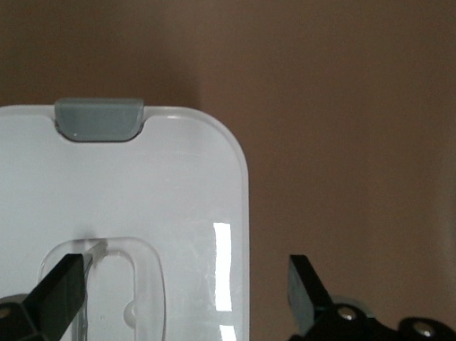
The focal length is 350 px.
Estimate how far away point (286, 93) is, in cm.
44.9
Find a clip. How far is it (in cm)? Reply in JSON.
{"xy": [98, 115], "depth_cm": 25.8}
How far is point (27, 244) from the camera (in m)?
0.262
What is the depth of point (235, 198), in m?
0.282
